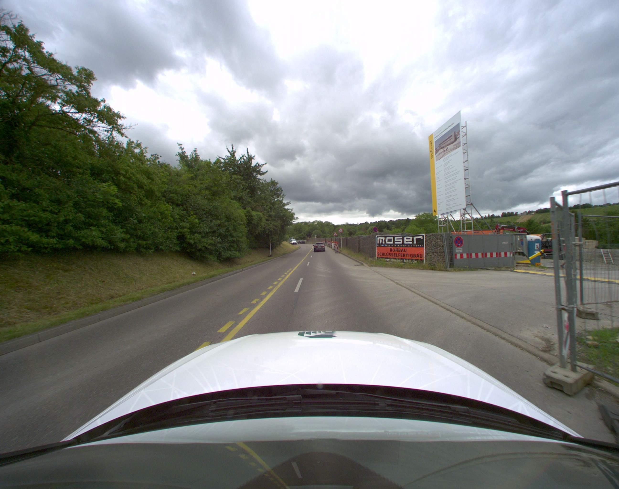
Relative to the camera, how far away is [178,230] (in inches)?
469

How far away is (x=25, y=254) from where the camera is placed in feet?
19.3

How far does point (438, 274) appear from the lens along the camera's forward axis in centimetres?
1042

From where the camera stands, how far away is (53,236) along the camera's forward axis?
6.76 m

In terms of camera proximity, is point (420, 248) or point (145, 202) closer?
point (145, 202)

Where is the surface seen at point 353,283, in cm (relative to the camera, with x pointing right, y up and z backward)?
(148, -150, -868)

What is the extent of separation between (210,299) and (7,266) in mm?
4703

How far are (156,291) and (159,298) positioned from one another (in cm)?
50

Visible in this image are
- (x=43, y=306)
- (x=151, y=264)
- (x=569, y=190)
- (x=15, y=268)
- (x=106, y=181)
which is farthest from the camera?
(x=151, y=264)

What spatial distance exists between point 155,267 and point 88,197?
3.58 m

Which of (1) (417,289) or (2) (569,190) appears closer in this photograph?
(2) (569,190)

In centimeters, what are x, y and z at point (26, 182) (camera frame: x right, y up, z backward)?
(-773, 161, -623)

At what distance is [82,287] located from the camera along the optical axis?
21.2 ft

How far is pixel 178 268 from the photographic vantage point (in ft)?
35.8

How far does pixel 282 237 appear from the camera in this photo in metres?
33.1

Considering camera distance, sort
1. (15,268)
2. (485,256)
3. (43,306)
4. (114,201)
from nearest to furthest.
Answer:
(43,306) < (15,268) < (114,201) < (485,256)

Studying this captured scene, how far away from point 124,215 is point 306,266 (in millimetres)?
10073

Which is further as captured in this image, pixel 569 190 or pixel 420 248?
pixel 420 248

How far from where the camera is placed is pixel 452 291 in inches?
267

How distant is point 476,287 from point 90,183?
12.8 metres

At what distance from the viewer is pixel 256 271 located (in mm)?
13541

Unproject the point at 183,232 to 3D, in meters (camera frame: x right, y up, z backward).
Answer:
(-6.91, 0.55, -12.30)

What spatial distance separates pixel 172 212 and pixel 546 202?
1331 cm
